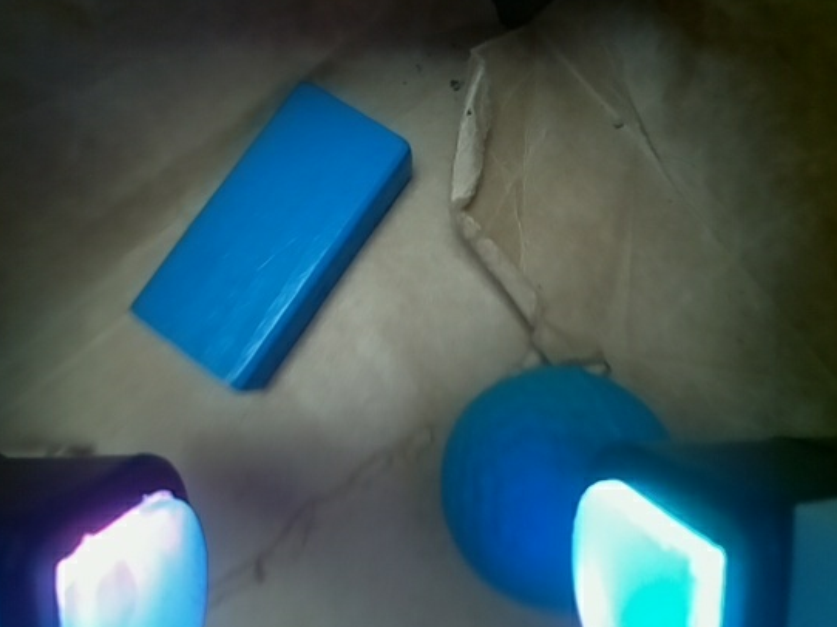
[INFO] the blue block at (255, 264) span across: 3.1 cm
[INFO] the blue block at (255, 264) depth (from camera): 10.4 cm
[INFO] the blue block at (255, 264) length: 6.2 cm
